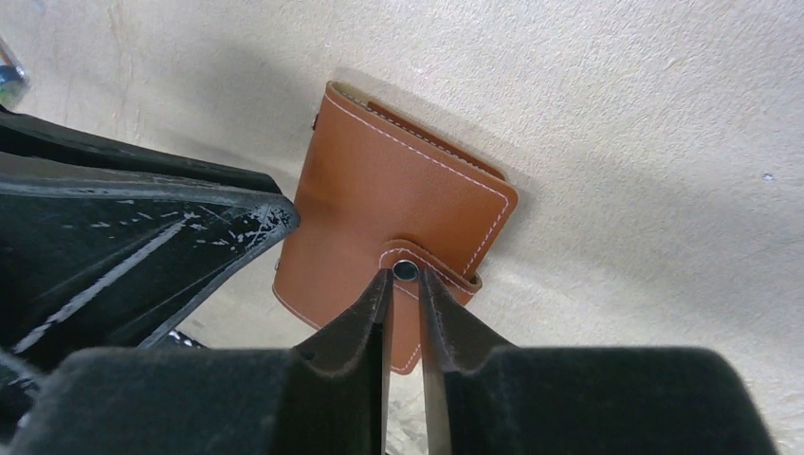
1. I need the approach-axis distance from the fingertips to the card holder at (403,199).
(A) 8.1 centimetres (B) 2.1 centimetres (C) 4.1 centimetres
B
2. Can you tell me the distance from the gripper's fingers to the small metal snap button at (406,269)?
0.6 centimetres
